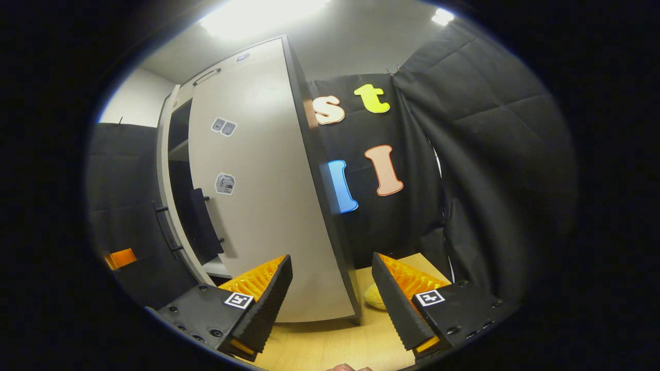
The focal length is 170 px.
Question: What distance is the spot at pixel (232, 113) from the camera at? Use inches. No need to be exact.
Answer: roughly 9 in

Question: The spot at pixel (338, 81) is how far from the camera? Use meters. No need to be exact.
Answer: roughly 0.87 m

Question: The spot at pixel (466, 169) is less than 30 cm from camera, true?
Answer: no

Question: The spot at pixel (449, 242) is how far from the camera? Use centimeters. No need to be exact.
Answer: roughly 72 cm

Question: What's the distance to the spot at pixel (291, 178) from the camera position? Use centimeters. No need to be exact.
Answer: roughly 26 cm

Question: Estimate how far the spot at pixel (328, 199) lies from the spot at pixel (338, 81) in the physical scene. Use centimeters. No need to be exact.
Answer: roughly 102 cm

